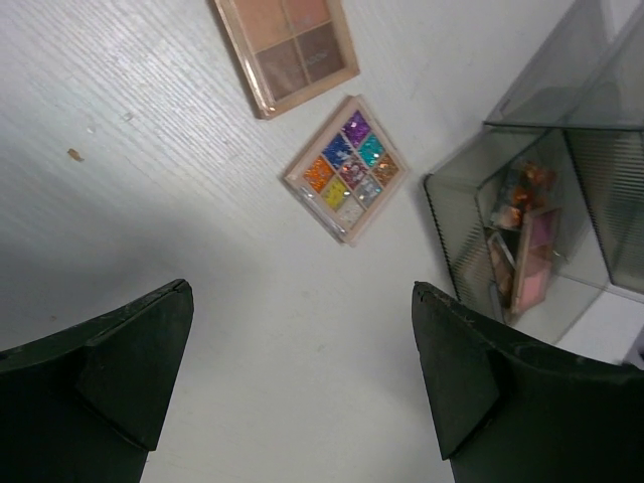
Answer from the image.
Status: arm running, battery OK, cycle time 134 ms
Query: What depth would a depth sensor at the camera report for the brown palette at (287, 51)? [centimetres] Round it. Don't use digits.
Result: Twenty-one centimetres
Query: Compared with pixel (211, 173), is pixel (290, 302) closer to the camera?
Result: No
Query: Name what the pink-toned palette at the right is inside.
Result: a dark mesh bin
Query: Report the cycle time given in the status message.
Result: 134 ms
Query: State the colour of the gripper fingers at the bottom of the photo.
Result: black
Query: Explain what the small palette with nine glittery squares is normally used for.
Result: It is normally used for applying coloured makeup, such as glitter eyeshadow.
